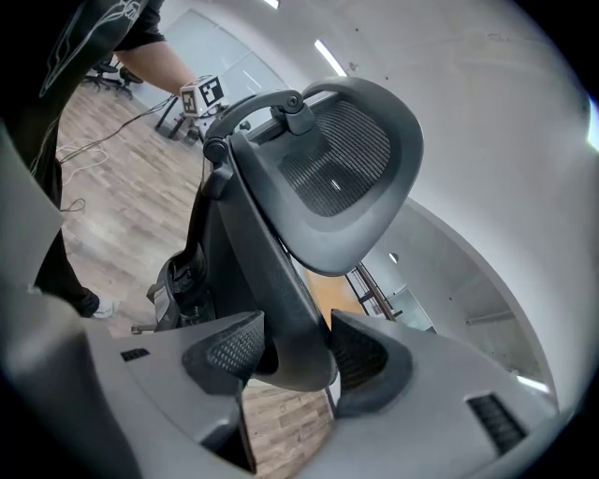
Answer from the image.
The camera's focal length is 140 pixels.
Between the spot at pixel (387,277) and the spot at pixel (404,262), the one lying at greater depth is the spot at pixel (387,277).
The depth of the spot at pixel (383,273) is 21.0 ft.
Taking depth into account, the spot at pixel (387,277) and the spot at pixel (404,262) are 4.8 ft apart.
